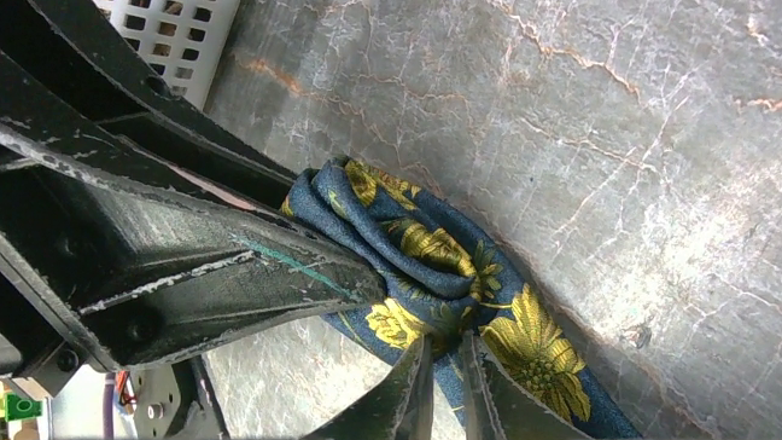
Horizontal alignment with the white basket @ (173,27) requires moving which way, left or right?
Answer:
left
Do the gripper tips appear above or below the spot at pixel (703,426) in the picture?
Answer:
above
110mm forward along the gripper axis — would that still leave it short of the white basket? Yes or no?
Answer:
yes
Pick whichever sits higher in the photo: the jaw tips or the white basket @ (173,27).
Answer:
the white basket @ (173,27)
